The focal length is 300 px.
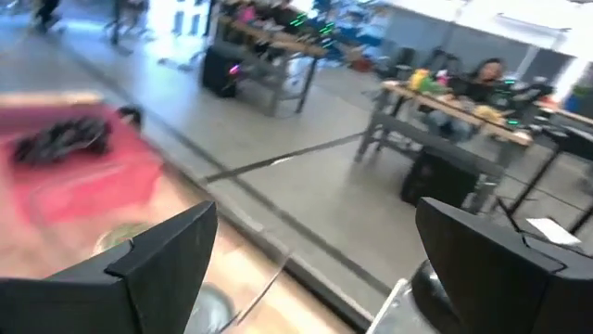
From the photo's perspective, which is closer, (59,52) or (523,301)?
(523,301)

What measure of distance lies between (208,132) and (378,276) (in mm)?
1871

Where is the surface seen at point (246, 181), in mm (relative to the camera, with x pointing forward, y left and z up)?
(2223, 357, -127)

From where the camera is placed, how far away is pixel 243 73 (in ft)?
12.21

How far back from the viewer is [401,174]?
3.12 metres

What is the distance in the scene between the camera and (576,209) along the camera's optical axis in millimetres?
3321

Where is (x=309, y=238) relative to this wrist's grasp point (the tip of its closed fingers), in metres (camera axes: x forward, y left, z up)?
(1.755, -0.084, -0.442)

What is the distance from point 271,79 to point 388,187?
191.0 centimetres

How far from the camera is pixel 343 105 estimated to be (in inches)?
188.62

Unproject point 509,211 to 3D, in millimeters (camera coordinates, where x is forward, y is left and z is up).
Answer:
(2729, -1960, -429)

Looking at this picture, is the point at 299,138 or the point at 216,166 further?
the point at 299,138

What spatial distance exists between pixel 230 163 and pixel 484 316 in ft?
7.76

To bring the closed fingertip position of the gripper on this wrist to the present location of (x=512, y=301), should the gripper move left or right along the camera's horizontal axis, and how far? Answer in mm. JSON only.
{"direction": "right", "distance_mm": 38}

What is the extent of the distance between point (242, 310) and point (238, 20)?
12.038ft

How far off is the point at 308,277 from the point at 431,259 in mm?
365

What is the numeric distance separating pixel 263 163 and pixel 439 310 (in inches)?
93.27

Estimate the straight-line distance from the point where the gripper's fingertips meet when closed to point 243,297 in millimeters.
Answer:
332

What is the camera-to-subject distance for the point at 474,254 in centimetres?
7.8

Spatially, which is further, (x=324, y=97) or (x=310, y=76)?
(x=324, y=97)

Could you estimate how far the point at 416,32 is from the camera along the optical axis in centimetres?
430.4

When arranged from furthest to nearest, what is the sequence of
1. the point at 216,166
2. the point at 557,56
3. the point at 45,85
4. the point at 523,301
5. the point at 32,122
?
1. the point at 557,56
2. the point at 45,85
3. the point at 216,166
4. the point at 32,122
5. the point at 523,301

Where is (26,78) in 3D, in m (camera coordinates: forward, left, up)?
(2.611, 2.346, 0.748)

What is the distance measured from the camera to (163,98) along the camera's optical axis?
3.11 metres

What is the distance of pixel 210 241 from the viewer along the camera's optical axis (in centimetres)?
10.0

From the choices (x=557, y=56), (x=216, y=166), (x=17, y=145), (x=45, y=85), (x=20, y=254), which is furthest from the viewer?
(x=557, y=56)

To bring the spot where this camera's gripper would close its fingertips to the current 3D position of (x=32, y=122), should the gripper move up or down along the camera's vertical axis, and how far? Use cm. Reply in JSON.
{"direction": "up", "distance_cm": 9.3}

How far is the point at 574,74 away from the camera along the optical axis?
318.2cm
